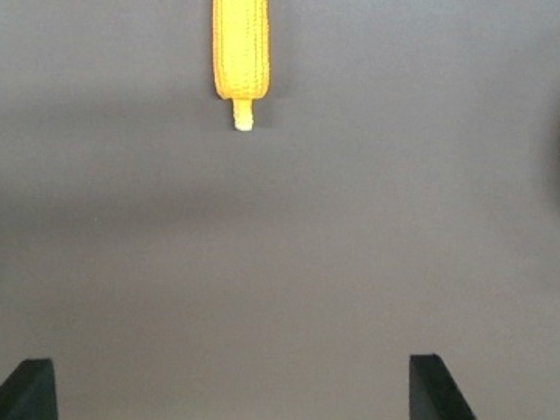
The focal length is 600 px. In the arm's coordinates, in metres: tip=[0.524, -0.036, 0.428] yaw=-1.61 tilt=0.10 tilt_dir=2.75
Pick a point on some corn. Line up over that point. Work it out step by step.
Corn: at (241, 61)
Where the gripper would land: (274, 115)
Offset right in the image ≈ -0.027 m
Offset up in the image ≈ 0.055 m
Image right, in the arm's axes = (cos(yaw), sin(yaw)) = (cos(-1.61), sin(-1.61)) = (-0.039, -0.999)
Image up, in the arm's axes = (-sin(yaw), cos(yaw)) = (0.999, -0.039)
Move = offset right · image right + offset up · image up = -0.027 · (-0.039, -0.999) + 0.055 · (0.999, -0.039) = (0.056, 0.025) m
Target = tip + move = (0.524, -0.036) + (0.056, 0.025) = (0.580, -0.011) m
Length of the move = √(0.056² + 0.025²) = 0.061 m
Already lined up (within 0.02 m)? 0.061 ≥ 0.02, so no
